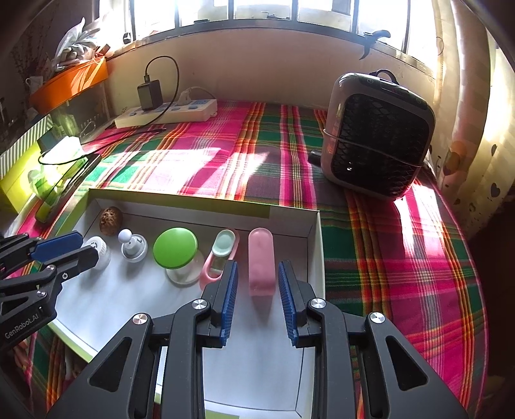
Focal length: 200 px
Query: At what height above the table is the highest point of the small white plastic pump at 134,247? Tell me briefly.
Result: Its top is 33 mm up.
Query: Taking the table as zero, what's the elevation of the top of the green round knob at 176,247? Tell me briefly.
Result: Its top is 32 mm up.
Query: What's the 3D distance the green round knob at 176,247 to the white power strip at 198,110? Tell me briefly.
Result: Around 303 mm.
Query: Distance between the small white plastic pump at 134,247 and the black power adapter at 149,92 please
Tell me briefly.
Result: It's about 366 mm.
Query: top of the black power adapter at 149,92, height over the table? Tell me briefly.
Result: Its top is 90 mm up.
